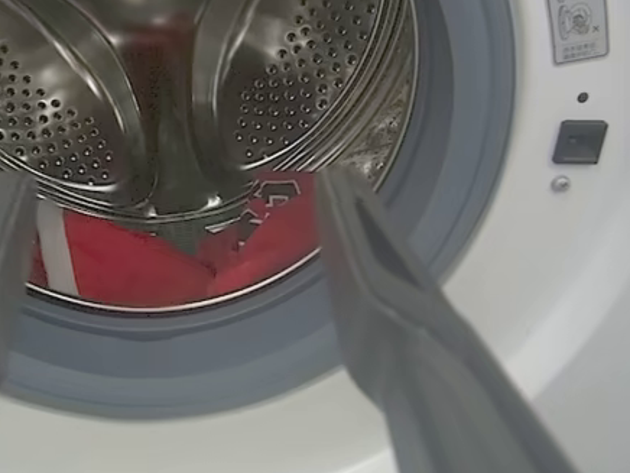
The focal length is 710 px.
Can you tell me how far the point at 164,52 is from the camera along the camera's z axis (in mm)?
680

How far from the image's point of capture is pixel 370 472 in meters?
0.447

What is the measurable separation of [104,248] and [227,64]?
23.9 cm

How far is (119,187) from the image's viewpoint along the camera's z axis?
0.745 meters

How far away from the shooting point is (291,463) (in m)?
0.446

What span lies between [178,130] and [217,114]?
44 mm

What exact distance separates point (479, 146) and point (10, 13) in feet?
1.601

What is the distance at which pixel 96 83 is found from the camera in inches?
26.75

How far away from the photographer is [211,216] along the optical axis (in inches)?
29.74

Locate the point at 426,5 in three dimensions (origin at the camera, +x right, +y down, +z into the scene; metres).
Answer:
(0.052, -0.109, 0.338)

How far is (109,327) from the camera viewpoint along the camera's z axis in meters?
0.449

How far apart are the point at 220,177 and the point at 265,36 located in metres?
0.160

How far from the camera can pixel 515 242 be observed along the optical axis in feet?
1.288

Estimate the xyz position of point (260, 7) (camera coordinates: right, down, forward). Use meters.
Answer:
(-0.052, -0.225, 0.687)

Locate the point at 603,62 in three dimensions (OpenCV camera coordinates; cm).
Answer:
(13.2, -8.1, 34.8)

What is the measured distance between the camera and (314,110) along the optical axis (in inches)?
30.05

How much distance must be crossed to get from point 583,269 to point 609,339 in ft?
0.130
